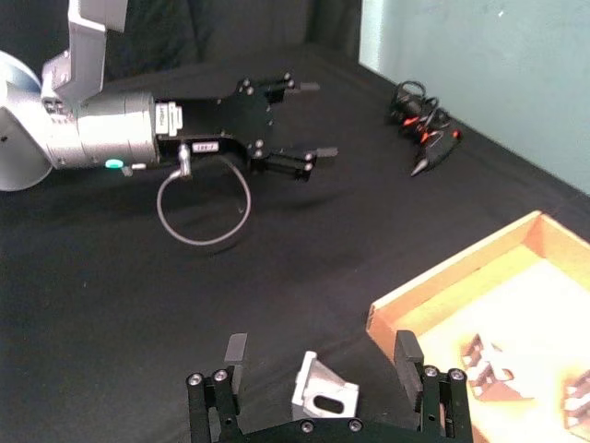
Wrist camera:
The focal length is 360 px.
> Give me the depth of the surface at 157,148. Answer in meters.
0.290m
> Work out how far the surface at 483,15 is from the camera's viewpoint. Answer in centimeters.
73.3cm
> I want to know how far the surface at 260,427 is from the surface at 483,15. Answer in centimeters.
84.9cm
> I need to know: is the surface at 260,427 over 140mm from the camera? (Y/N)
Y
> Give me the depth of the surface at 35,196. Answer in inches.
16.0in
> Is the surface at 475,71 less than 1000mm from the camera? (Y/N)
Y
